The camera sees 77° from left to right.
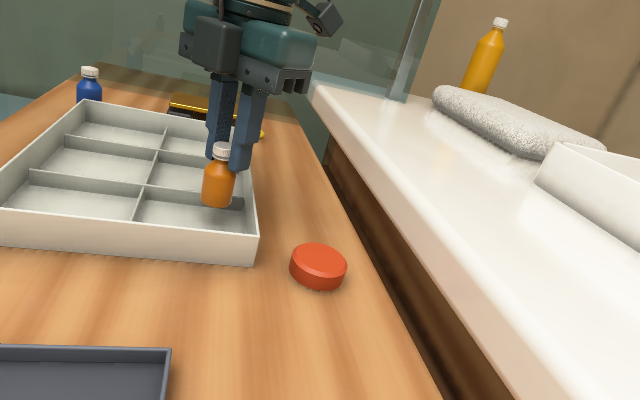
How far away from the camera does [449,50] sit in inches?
63.03

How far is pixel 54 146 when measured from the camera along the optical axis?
45.7 cm

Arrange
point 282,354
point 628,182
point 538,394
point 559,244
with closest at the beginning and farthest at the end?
1. point 538,394
2. point 282,354
3. point 559,244
4. point 628,182

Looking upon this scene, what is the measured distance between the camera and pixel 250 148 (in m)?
0.373

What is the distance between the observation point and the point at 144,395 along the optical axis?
0.229 m

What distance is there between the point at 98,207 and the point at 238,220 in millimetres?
134

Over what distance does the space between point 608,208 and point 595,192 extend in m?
0.025

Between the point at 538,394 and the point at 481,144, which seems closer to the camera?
the point at 538,394

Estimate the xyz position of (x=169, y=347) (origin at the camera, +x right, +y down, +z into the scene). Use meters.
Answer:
(-0.101, 0.098, 0.270)

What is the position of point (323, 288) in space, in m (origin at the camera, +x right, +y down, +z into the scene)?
(0.003, 0.079, 0.362)

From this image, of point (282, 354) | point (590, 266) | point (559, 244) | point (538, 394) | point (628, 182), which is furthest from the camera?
point (628, 182)

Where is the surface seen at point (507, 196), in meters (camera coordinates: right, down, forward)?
(0.214, -0.004, 0.460)

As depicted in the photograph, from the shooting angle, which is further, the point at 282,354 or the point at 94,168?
the point at 94,168

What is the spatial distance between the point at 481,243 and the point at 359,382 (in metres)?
0.146

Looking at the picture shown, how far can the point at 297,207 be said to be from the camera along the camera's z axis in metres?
0.501

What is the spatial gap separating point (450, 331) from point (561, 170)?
0.253 metres

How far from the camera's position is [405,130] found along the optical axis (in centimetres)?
63.1

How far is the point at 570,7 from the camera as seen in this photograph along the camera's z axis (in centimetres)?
161.9

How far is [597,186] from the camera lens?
0.456m

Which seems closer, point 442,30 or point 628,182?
point 628,182

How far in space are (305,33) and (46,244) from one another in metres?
0.262

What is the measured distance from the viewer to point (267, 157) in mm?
626

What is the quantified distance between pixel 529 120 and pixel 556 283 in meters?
0.488
